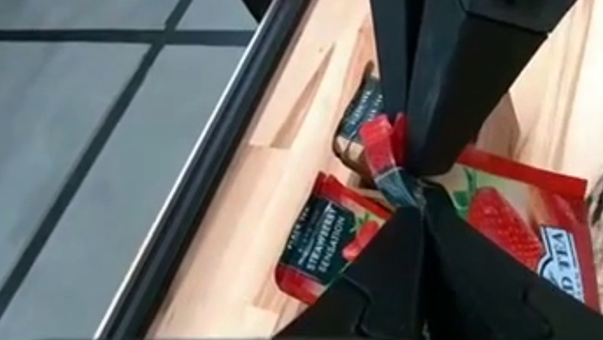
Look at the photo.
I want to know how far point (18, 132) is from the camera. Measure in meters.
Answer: 2.200 meters
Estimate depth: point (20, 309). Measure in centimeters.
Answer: 172.3 centimeters
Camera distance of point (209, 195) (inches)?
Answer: 17.5 inches
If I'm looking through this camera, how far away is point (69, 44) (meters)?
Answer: 2.381 meters
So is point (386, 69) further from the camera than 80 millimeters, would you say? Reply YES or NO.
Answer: YES
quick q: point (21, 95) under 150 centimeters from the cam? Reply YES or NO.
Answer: NO
